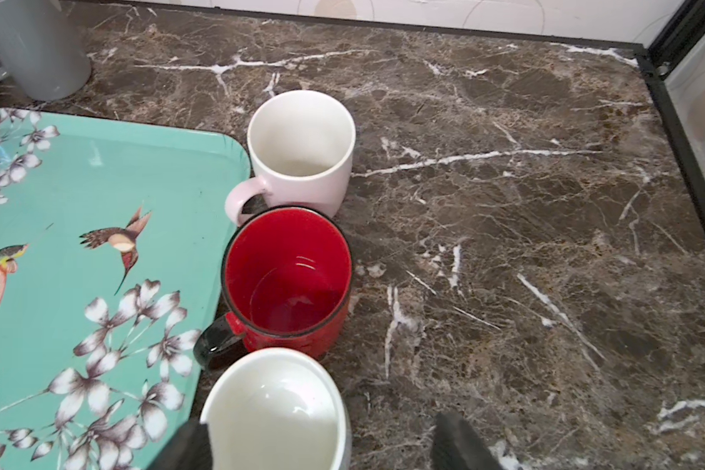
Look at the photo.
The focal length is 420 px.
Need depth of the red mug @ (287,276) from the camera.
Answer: 13.4 in.
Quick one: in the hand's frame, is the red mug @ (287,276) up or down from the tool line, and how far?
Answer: Down: 4.5 in.
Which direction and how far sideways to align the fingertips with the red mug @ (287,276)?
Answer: Left: 1.1 in.
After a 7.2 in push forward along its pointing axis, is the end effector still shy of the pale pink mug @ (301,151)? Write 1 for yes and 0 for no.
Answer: 1
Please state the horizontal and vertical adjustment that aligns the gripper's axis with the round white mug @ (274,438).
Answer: Left: 1.1 in, then down: 5.1 in.
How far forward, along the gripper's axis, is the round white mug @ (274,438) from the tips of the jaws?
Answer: 3.6 in.
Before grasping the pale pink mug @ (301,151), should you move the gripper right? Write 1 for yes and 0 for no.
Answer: 0
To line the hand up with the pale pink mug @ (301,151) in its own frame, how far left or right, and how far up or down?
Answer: Left: 0.7 in, then down: 1.5 in.
